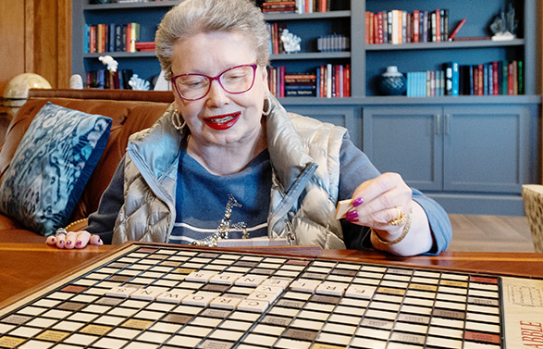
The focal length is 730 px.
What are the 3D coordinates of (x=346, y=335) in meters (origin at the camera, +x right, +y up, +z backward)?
(0.07, -0.16, -0.80)

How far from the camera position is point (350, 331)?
81 cm

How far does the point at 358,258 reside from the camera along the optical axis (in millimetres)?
1246

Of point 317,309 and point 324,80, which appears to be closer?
point 317,309

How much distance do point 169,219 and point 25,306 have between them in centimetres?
85

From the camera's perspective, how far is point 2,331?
78 centimetres

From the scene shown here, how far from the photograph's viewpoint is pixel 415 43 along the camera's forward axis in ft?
19.4

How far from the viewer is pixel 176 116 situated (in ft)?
6.06

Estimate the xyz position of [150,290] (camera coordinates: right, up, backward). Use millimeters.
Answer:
(-159, -150, -952)

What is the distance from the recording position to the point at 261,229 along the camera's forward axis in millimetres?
1717

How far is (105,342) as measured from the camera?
756 millimetres

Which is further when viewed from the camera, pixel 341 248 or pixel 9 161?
pixel 9 161

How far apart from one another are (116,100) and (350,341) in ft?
7.73

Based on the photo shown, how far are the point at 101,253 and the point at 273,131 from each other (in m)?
0.59

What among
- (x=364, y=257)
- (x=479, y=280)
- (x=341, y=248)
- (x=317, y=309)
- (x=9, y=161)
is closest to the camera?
(x=317, y=309)

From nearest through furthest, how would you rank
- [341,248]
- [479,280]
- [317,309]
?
[317,309] → [479,280] → [341,248]

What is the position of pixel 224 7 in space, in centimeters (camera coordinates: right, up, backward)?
(-11, 39, -171)

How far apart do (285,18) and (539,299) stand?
537 centimetres

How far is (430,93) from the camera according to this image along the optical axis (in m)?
6.07

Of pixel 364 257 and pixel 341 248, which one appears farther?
pixel 341 248

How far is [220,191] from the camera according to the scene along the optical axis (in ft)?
5.90

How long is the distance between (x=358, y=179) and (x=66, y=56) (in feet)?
17.3

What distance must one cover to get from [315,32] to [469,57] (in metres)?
1.24
